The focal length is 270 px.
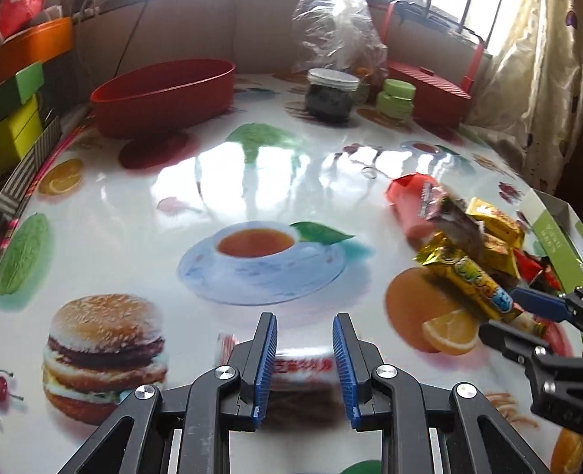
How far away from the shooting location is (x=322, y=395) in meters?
0.120

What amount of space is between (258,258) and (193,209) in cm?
7.0

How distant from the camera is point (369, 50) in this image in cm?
36.9

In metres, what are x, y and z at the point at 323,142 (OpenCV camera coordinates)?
(0.036, -0.107, 0.288)

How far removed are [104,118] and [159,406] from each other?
13.11 inches

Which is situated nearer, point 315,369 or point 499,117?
point 315,369

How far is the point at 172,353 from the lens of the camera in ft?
0.411

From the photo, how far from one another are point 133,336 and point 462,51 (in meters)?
0.930

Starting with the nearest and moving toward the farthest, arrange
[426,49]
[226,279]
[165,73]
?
[226,279] → [165,73] → [426,49]

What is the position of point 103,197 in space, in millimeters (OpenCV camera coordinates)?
(-173, -39, 198)

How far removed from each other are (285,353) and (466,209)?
24.4cm

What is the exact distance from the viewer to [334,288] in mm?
164

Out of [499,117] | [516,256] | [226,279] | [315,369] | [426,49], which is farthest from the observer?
[499,117]

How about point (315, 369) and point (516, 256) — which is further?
point (516, 256)

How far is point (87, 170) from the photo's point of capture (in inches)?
8.79

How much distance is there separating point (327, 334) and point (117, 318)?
12.8 cm

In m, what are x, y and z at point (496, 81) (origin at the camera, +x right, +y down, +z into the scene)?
(0.620, -0.497, 0.529)

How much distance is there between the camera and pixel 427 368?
0.132 metres

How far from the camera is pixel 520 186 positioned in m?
0.321

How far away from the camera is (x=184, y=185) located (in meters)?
0.216

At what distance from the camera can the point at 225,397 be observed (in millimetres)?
69

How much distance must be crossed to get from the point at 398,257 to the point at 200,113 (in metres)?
0.273

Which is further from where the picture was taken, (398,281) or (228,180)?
(228,180)
